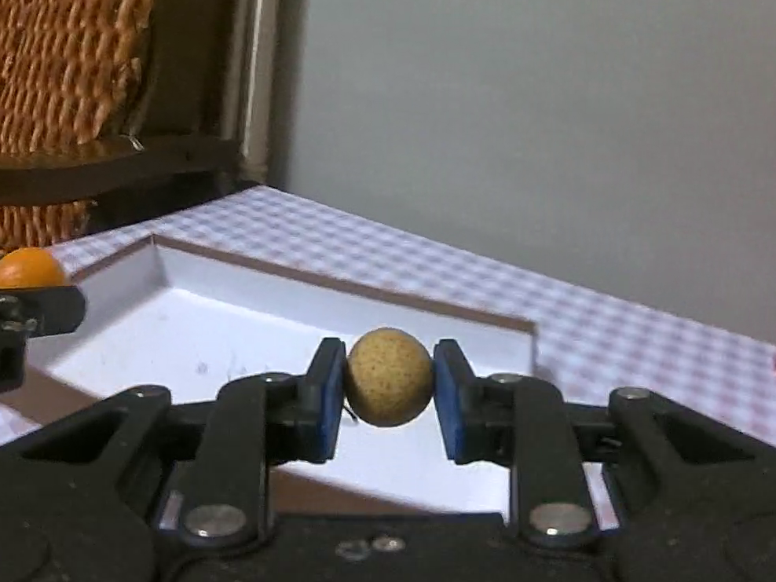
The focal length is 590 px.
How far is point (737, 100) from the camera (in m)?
0.517
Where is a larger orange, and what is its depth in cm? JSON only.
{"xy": [26, 268], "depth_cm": 20.4}
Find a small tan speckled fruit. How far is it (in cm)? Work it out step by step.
Location: (388, 388)
Endpoints: (389, 327), (389, 426)
Span in pixels = 426 - 327 = 99 px
Physical span ≈ 2.3 cm
Distance from the camera = focal length * physical span / span in pixels = 590 * 2.3 / 99 = 13.7 cm
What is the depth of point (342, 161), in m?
0.819
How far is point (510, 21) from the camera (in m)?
0.647
